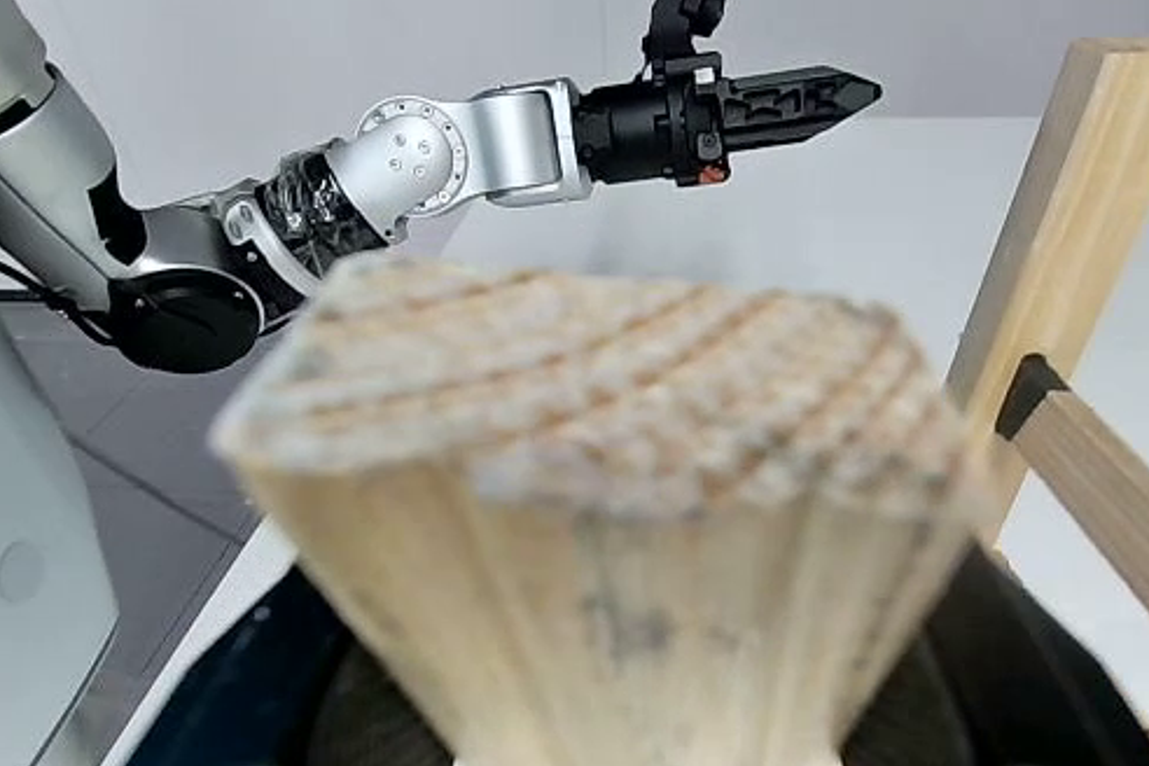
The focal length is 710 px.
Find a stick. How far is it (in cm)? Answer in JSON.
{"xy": [641, 526], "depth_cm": 5.6}
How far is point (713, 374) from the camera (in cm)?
6.5
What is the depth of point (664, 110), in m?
0.37
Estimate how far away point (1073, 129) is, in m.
0.20
